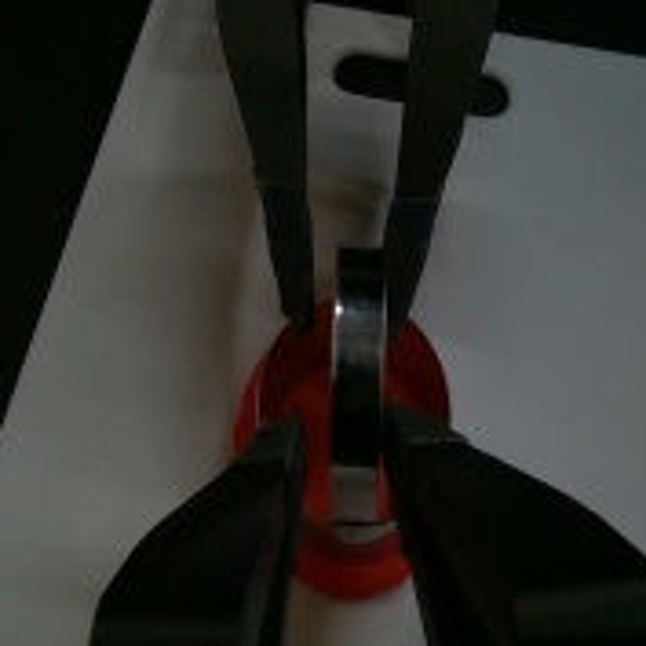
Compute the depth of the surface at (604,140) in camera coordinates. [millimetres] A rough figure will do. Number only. 267
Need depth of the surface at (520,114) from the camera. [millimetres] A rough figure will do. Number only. 272
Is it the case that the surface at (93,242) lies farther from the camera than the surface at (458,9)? yes
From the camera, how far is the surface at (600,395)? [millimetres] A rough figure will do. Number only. 219
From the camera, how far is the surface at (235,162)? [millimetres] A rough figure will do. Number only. 261
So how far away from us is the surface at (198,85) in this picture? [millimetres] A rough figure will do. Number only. 279
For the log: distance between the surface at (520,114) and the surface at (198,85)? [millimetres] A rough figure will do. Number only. 153
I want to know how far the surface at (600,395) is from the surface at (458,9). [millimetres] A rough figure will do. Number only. 125
